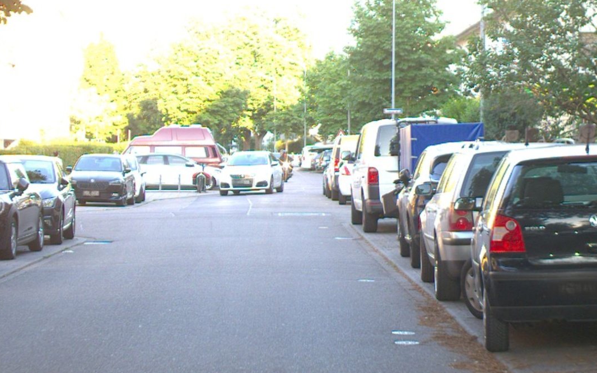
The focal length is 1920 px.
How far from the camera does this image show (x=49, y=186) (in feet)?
93.7

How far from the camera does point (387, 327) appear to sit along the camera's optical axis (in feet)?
52.9

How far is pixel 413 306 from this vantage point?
718 inches

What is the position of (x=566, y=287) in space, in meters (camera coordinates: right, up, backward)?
(1.85, -0.69, -13.30)

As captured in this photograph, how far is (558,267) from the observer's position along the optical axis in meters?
13.4

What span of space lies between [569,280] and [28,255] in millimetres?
14249

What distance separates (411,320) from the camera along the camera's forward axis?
16.7 meters

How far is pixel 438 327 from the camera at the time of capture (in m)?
16.1

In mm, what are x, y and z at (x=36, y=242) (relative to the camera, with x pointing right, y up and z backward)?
(-3713, -794, -27217)

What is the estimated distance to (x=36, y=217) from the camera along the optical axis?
26.9 m

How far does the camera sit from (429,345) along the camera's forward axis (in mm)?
14655

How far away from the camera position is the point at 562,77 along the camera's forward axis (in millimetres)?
39638

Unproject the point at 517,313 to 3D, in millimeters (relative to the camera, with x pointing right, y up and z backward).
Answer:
(1524, -879, -13402)
